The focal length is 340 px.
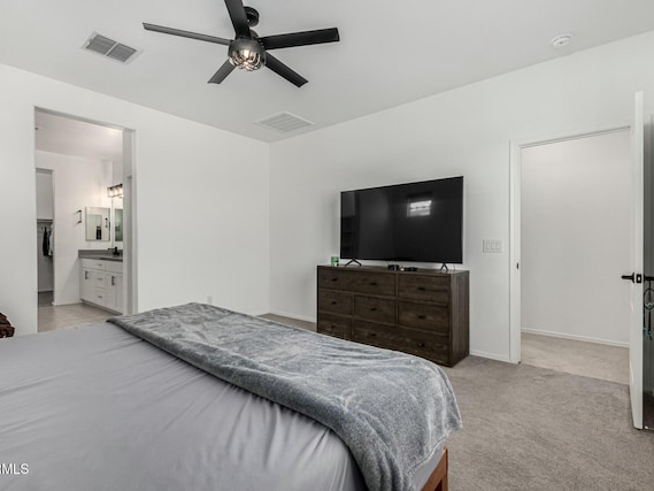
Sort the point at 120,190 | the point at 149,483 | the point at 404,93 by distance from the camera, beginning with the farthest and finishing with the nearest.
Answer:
the point at 120,190
the point at 404,93
the point at 149,483

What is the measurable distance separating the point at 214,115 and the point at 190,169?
0.74m

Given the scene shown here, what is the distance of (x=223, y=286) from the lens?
15.4ft

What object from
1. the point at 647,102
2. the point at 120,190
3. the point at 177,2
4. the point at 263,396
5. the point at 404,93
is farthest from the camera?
the point at 120,190

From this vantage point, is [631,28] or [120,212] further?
[120,212]

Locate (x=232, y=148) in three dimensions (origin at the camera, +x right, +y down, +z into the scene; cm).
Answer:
(-135, -137, 485)

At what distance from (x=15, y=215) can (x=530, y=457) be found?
4290mm

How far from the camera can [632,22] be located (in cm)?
254

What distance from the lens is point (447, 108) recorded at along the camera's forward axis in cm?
361

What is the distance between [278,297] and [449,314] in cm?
280

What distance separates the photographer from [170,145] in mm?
4167

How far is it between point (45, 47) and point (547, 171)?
5.24m

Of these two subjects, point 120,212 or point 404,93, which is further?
point 120,212

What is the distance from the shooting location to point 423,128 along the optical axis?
12.4 feet

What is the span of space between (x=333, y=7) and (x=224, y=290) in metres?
3.58

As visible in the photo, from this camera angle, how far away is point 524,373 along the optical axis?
9.87 ft

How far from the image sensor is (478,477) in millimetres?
1678

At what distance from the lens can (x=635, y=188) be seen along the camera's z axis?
2.17m

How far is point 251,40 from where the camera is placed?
2122mm

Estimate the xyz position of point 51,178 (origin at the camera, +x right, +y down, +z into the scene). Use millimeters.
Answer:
(-5263, -1273, 6371)

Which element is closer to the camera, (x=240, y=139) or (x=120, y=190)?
(x=240, y=139)

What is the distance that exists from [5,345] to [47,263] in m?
6.59

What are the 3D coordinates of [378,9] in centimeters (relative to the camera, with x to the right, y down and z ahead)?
(35, -159, 234)
